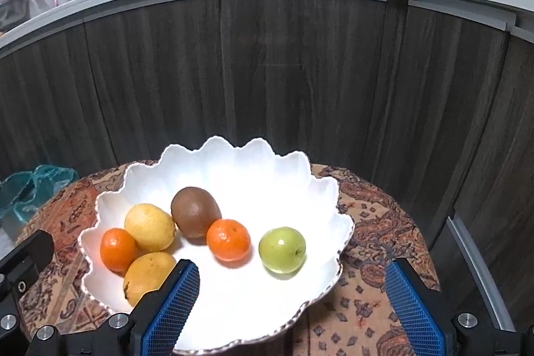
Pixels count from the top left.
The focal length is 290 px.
Q: Knock the green apple into the kiwi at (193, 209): which way does the kiwi go on camera, left or right?
A: Left.
Q: If you cut the photo vertically between the green apple and the kiwi, would the kiwi be on the right-hand piece?
A: No.
